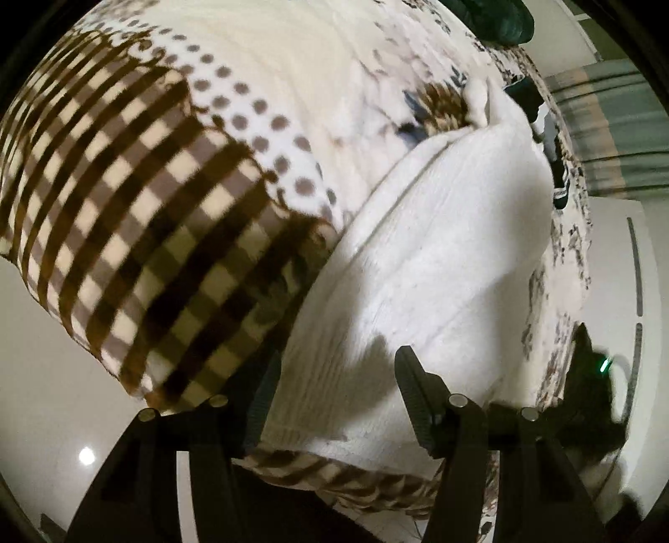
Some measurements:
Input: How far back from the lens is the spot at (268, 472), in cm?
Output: Looks like 11.6 cm.
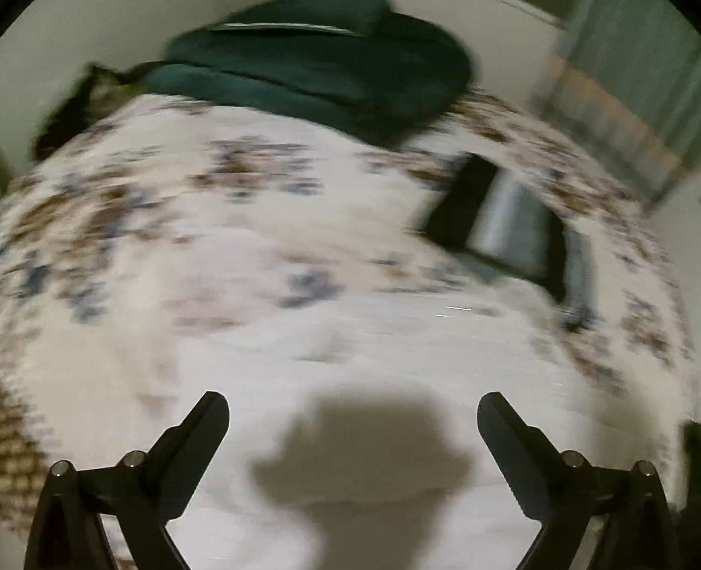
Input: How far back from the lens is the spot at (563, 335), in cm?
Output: Looks like 36.4 cm.
